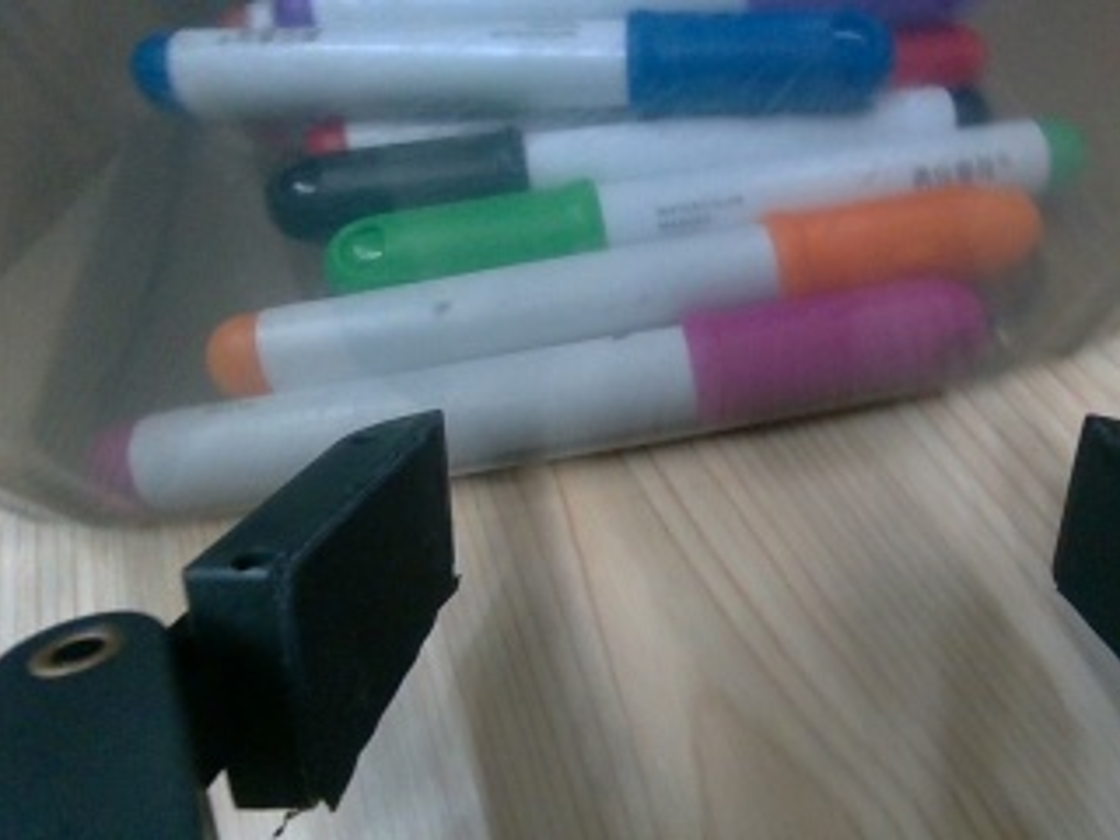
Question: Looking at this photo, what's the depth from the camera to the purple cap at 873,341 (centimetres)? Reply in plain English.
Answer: 11.8cm, roughly.

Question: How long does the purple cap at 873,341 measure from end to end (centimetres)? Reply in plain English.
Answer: That's around 4.8cm.

